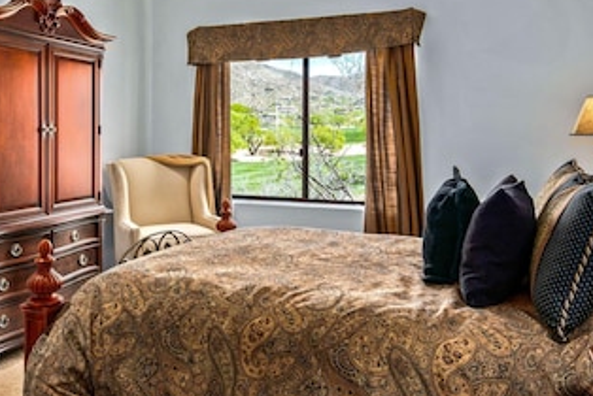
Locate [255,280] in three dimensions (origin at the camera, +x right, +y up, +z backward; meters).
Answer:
(-0.13, -0.26, -2.04)

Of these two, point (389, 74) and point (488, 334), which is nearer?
point (488, 334)

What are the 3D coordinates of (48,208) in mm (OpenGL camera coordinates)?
(-1444, -58, -3567)

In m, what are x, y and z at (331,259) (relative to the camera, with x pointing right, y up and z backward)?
(0.13, -0.23, -2.50)

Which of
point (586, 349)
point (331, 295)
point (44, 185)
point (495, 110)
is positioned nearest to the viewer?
point (586, 349)

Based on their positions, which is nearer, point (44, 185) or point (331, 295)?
point (331, 295)

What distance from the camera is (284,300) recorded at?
1874 millimetres

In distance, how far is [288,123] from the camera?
5.18 m

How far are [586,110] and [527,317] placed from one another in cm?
234

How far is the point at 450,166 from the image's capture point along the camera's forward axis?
184 inches

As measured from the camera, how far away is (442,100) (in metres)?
4.66

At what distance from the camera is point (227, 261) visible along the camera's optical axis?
2.35 meters

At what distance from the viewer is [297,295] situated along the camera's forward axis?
190cm

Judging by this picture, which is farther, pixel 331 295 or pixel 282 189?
pixel 282 189

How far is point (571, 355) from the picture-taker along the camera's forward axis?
5.14 feet

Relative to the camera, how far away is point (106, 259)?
487 cm

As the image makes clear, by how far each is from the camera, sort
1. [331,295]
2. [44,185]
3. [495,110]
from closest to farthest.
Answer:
[331,295] < [44,185] < [495,110]

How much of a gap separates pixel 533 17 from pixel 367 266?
2.88 metres

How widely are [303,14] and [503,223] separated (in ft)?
11.2

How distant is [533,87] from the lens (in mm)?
4468

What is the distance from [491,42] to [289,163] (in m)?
1.79

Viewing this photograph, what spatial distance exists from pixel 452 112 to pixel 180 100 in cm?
224

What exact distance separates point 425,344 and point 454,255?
21.2 inches
